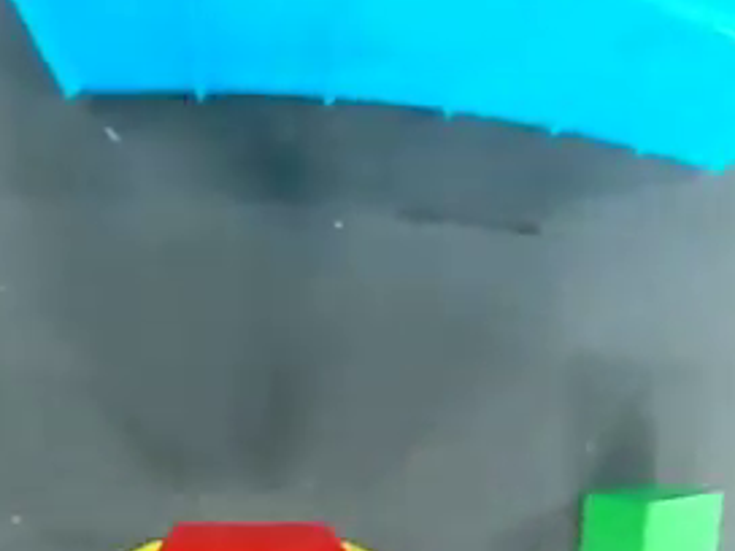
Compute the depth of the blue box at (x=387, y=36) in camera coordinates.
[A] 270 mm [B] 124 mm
B
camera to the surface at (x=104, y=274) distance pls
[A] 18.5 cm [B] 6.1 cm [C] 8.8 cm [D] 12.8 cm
D
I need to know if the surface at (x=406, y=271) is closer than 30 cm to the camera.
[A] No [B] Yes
B
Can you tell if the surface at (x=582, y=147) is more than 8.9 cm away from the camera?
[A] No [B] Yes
B
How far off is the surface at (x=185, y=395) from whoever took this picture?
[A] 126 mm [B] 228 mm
A
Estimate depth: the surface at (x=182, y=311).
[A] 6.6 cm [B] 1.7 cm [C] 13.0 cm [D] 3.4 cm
C
